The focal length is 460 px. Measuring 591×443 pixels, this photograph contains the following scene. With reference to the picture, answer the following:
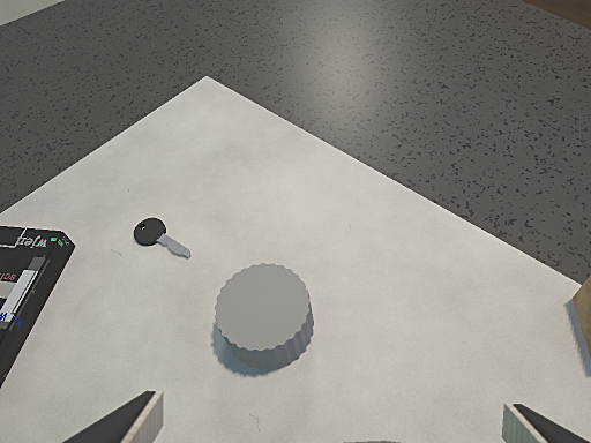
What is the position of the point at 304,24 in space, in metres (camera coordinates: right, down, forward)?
(0.008, -0.174, 0.411)

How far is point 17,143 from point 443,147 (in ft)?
1.03

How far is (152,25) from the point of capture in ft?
1.44

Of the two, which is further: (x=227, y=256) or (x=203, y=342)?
(x=227, y=256)

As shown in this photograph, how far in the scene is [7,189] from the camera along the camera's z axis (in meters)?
0.32

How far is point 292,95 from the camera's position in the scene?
35.3 centimetres

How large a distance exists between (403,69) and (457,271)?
18.1 centimetres

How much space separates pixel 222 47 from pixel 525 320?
31.9 cm

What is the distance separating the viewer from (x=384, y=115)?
32.8 centimetres

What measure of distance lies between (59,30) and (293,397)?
0.42m

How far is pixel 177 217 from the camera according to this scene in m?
0.29

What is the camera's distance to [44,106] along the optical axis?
378mm

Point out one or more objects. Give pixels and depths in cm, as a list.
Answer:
- cap (266, 316): 21.6 cm
- key (157, 235): 28.0 cm

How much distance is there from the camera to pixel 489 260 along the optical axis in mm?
250

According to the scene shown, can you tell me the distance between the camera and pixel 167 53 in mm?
406

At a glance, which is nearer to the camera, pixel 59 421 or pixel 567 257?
pixel 59 421

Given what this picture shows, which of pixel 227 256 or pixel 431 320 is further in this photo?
pixel 227 256

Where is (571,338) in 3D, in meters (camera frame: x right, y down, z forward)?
(0.131, 0.056, 0.220)
